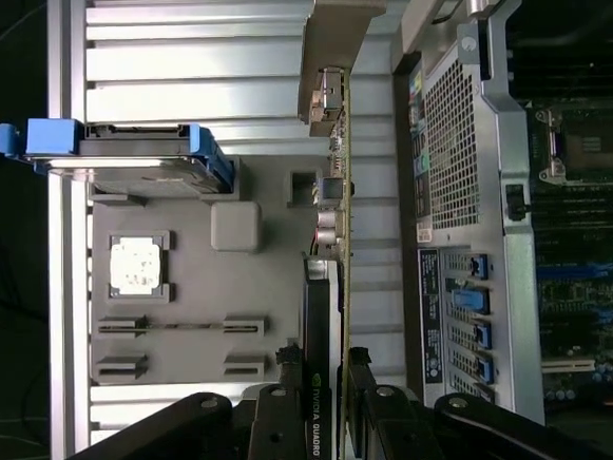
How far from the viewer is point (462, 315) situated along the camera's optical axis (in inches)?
13.08

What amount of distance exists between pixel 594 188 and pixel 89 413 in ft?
1.680

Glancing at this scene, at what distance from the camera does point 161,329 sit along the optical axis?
0.372 m

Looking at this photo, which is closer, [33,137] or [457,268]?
[33,137]

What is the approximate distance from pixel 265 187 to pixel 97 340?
207 millimetres

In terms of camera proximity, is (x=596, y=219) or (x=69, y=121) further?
(x=596, y=219)

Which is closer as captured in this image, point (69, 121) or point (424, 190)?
point (69, 121)

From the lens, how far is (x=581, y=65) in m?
0.386

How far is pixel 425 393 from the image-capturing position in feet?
1.212

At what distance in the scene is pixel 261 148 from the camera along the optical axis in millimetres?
396

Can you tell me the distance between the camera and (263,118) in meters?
0.397

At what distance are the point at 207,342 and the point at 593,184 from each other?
38.3 centimetres

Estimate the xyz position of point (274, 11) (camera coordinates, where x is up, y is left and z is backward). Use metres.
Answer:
(0.212, 0.031, -0.401)

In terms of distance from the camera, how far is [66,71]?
394mm

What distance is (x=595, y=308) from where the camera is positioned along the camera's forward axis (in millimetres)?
377

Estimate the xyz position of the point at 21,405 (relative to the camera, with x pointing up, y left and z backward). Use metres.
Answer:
(-0.510, 0.827, -1.175)

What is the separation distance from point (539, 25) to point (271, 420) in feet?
1.320

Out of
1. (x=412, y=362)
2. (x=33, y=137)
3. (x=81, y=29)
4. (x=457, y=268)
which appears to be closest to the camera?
(x=33, y=137)

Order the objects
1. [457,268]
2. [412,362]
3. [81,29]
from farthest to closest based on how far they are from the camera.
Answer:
[81,29], [412,362], [457,268]

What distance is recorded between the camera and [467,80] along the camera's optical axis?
0.263 metres

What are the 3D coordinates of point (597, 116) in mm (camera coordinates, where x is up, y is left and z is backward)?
(105, -269, -384)

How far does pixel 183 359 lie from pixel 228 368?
4.7cm

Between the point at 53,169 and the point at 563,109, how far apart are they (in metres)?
0.421
